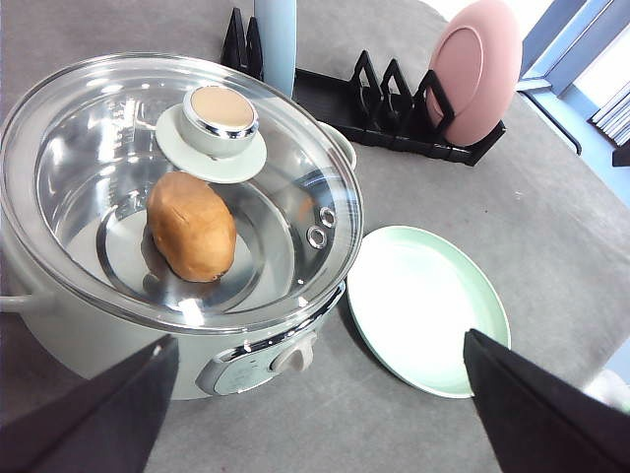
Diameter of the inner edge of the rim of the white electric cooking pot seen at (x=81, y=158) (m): 0.22
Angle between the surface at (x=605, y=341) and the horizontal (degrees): 0
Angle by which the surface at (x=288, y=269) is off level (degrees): 63
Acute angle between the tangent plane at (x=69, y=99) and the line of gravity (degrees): 37
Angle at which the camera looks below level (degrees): 48
